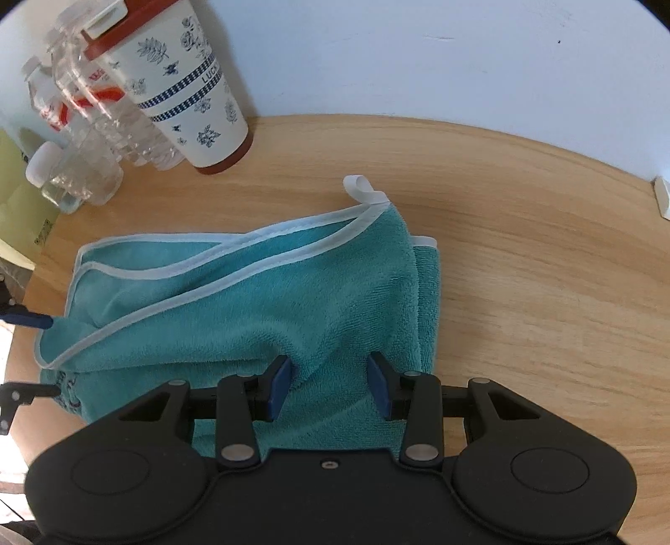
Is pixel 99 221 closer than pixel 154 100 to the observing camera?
No

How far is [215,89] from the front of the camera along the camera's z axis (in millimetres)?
197

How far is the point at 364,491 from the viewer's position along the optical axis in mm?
47

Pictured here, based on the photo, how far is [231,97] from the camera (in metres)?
0.222

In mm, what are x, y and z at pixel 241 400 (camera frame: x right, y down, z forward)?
(-27, 30, 80)

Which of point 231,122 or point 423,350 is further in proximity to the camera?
point 231,122

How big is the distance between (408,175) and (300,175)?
0.087m

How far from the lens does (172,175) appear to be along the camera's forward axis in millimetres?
292

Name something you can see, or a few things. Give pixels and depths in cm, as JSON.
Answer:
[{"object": "round wooden table", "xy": [545, 260], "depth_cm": 17.2}, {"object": "white flowered cup", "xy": [189, 92], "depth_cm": 17.9}]

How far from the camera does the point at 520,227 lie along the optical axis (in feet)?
0.603

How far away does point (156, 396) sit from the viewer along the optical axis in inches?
3.04

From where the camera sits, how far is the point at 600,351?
14.3 cm

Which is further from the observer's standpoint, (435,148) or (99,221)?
(99,221)

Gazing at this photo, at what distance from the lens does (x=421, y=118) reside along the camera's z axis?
0.756ft

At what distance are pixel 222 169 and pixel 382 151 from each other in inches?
5.91

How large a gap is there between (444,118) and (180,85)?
0.693ft

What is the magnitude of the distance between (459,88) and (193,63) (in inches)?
7.86

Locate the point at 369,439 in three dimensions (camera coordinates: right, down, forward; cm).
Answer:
(1.5, 7.1, 13.7)
